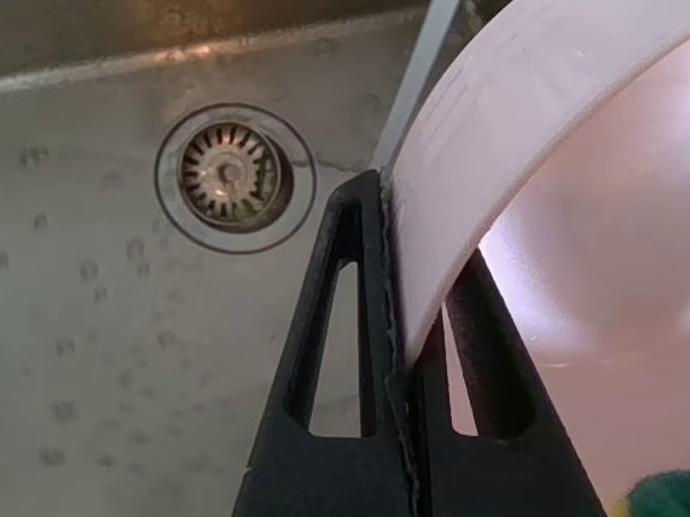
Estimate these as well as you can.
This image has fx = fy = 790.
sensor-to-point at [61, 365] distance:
509 mm
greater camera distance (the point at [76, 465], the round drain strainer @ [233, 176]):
The round drain strainer @ [233, 176]
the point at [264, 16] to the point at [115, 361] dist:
275 mm
